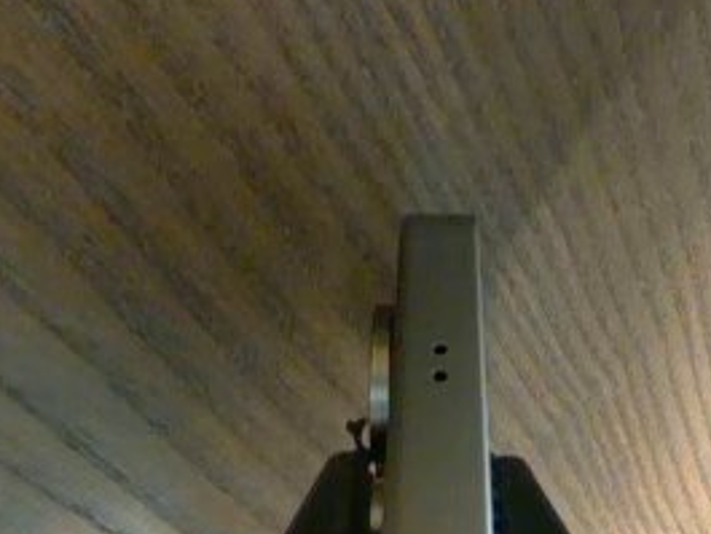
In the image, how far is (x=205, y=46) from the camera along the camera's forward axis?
83mm

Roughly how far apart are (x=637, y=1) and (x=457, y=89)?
2.5cm

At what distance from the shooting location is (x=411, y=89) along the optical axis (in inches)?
3.74

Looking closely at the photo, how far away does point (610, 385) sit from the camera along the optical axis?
149 millimetres

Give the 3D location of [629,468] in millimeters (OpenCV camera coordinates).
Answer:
(55, 40, 172)

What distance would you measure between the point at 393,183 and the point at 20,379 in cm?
4.5

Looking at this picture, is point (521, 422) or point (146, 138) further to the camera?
point (521, 422)

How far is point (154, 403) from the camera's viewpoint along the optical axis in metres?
0.108

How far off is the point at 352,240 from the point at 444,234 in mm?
11

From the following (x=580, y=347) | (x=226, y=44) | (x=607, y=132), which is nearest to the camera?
(x=226, y=44)

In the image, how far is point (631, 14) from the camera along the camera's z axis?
3.99 inches

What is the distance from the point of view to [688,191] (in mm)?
127

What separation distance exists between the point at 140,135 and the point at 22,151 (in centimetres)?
1.0

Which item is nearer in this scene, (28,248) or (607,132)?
(28,248)

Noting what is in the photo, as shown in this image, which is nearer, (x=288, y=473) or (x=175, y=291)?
(x=175, y=291)

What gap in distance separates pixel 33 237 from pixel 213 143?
19mm

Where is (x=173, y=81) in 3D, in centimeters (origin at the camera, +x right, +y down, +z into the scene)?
(-1.7, -1.8, 8.4)

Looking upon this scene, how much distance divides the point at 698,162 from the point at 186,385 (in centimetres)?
7.8

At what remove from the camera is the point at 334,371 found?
118mm

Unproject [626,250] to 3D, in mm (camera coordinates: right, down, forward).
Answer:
(41, -2, 129)

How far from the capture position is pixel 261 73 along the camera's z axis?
87 millimetres

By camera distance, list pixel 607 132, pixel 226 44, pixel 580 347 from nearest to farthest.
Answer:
pixel 226 44, pixel 607 132, pixel 580 347

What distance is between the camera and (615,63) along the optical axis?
0.344 ft
